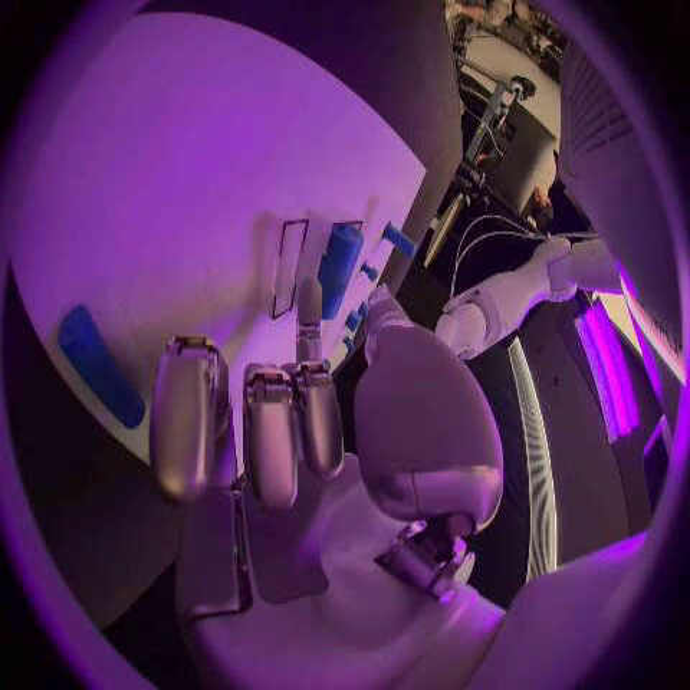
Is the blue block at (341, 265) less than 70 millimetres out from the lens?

no

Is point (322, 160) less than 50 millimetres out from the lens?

no

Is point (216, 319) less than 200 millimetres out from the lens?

yes

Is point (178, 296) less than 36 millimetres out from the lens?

no

